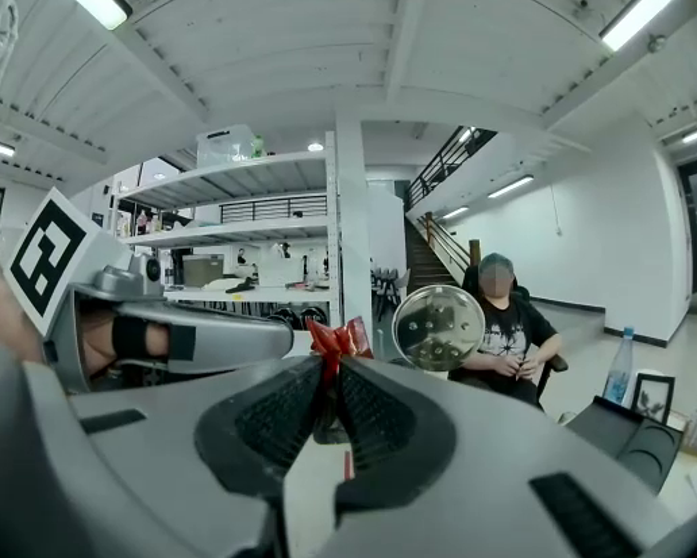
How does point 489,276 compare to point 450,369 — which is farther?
point 489,276

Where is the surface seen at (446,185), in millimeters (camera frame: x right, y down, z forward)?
(2381, -2186, 4359)

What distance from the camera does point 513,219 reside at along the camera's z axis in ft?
11.959

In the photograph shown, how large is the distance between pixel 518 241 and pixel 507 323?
398.7cm

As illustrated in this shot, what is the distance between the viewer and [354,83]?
1426 mm

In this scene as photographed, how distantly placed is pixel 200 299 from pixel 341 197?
1.240 meters

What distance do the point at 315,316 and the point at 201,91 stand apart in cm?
260.6

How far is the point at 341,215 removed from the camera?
1509 mm

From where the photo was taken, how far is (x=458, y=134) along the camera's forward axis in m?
3.546

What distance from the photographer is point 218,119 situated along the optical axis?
4.985 feet

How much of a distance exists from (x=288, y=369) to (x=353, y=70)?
7.267 feet

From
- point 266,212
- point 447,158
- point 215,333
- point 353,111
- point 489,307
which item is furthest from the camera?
point 266,212

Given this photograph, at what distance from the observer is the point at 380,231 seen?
3766 millimetres

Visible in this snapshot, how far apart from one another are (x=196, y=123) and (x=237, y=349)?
2.670 m

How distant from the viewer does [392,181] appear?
7.025m

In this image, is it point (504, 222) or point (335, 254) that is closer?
point (335, 254)

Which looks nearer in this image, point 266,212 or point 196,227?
point 196,227

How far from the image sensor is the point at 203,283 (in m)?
1.448

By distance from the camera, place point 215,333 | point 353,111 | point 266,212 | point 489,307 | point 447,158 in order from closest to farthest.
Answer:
point 215,333 → point 489,307 → point 353,111 → point 447,158 → point 266,212

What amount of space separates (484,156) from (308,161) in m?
3.437

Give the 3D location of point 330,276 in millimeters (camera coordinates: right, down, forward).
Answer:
(-100, -14, 1120)

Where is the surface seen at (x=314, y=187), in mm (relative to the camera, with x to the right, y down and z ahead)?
(-290, -783, 1614)

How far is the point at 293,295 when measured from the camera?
115.5 centimetres
